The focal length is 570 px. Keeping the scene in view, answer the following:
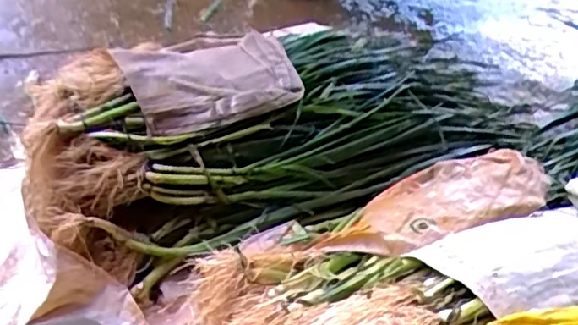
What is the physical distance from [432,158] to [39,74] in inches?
31.99

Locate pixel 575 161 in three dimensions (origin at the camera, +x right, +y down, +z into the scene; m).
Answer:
(0.561, -0.002, 1.112)

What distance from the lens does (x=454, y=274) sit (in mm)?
638

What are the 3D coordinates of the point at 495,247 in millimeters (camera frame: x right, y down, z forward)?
(243, 100, 668)

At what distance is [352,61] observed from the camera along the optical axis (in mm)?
1096

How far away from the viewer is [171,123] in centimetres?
84.1

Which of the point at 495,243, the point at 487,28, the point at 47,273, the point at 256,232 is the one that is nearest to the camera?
the point at 495,243

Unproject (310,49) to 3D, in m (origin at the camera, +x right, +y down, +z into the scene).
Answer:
(0.041, -0.216, 1.086)

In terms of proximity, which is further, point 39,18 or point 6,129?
point 39,18

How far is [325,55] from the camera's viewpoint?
3.554 feet

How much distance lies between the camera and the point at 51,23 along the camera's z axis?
114.2 cm

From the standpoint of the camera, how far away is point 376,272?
0.68 metres

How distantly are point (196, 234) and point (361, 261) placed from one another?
0.27 m

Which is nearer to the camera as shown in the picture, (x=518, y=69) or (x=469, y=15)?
(x=518, y=69)

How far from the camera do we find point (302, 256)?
758 millimetres

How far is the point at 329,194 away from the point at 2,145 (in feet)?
1.90

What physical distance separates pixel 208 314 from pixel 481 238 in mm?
348

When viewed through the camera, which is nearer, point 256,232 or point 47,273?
point 47,273

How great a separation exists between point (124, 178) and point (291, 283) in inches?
11.08

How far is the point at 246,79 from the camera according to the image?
0.93 metres

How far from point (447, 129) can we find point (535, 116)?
453mm

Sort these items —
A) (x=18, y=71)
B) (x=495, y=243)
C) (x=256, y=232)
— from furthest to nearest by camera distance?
(x=18, y=71), (x=256, y=232), (x=495, y=243)

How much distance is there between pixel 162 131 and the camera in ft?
2.75
